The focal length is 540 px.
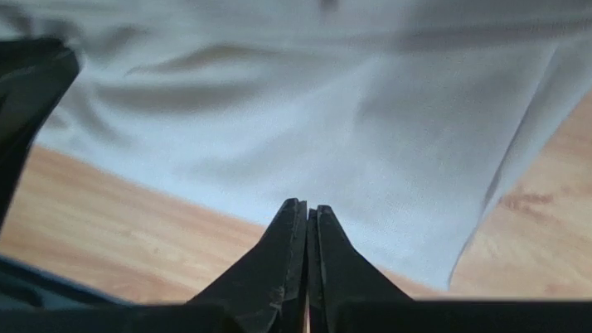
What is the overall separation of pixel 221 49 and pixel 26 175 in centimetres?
17.7

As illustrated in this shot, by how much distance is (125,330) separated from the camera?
0.113ft

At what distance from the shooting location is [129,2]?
6.03 inches

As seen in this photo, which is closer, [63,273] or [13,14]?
[13,14]

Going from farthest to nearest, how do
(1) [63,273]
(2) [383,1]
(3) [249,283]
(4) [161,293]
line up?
1. (1) [63,273]
2. (4) [161,293]
3. (2) [383,1]
4. (3) [249,283]

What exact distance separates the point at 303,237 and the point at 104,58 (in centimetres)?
10.7

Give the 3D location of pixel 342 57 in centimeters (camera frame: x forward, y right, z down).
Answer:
(16.0, 1.4, -3.3)

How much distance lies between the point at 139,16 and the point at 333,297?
114 millimetres

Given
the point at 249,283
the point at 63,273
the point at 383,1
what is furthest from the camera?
the point at 63,273

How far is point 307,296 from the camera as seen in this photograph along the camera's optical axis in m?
0.091

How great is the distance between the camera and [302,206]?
0.141 m

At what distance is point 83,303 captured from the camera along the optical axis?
0.392m

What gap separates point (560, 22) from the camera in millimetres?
133

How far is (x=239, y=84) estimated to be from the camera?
178 millimetres

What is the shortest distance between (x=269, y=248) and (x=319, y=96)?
78mm

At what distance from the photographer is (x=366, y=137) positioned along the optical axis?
17.9cm

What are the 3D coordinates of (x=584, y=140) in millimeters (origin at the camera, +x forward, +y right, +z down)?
(161, 89, -8)

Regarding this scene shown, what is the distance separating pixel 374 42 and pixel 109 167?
5.24 inches

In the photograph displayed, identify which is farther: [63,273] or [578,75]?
[63,273]

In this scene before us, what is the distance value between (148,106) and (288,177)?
0.190 feet

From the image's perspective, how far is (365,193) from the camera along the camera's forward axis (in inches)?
7.74

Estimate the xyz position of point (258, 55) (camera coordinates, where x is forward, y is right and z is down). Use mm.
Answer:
(167, -12, -35)

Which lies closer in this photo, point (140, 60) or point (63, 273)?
point (140, 60)
